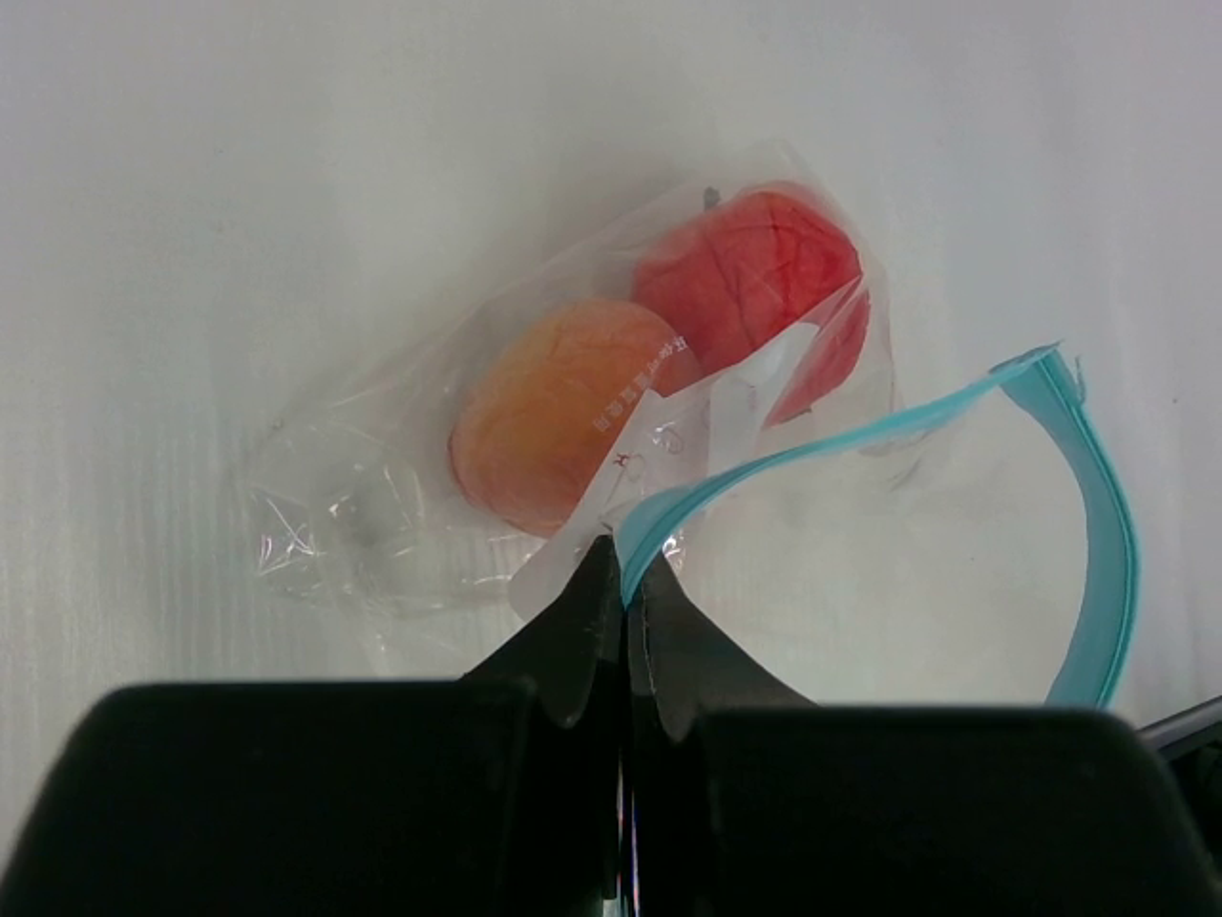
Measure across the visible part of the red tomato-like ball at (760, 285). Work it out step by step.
Physical size ≈ 6.3 cm
Edge pixels: (696, 219), (848, 375)
Size in the image = √((848 − 696)² + (375 − 219)²) = 218 px
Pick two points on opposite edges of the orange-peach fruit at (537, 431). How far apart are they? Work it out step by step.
Physical size ≈ 6.9 cm
Edge pixels: (477, 507), (638, 306)
Size in the image = √((638 − 477)² + (507 − 306)²) = 258 px
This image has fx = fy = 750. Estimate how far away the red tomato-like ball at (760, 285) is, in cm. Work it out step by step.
Depth = focal length × physical size ÷ size in the image = 750 × 6.3 ÷ 218 = 21.7 cm
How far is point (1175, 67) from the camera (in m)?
0.41
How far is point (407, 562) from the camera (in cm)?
20.5
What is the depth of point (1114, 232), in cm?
38.0
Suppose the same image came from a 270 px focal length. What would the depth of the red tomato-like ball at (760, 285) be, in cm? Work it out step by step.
Depth = focal length × physical size ÷ size in the image = 270 × 6.3 ÷ 218 = 7.8 cm
